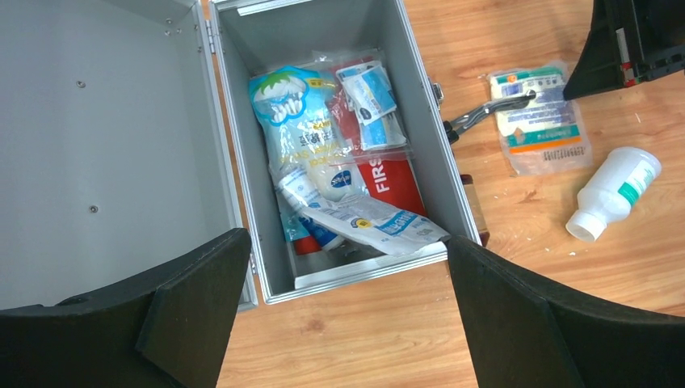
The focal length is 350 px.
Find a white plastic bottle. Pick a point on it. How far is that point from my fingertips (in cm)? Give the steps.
Where the fingertips would meet: at (346, 241), depth ≈ 14.9 cm
White plastic bottle: at (615, 189), depth ≈ 32.9 cm
Forward = object depth - fingertip depth = 32.9 - 14.9 = 18.0 cm
Right of the fingertips ≈ 25.5 cm
Down from the fingertips ≈ -2.6 cm
Distance = √(forward² + right² + down²) = √(18.0² + 25.5² + (-2.6)²) = 31.3 cm
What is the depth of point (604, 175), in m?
0.34
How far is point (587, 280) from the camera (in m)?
0.35
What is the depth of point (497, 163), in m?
0.38
